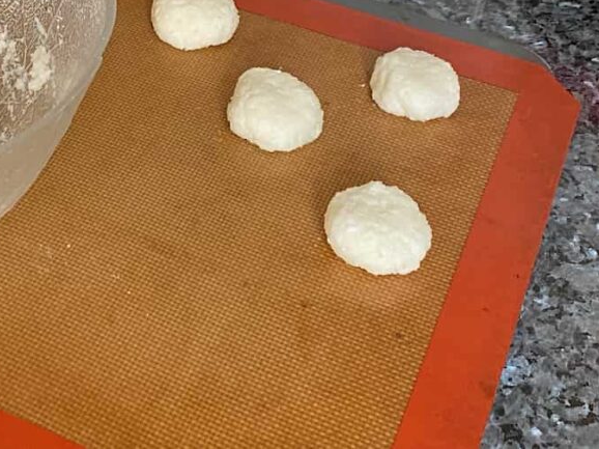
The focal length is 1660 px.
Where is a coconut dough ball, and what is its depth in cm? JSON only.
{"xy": [377, 229], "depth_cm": 69.9}
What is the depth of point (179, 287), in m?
0.696
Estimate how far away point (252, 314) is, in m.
0.686
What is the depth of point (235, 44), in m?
0.810
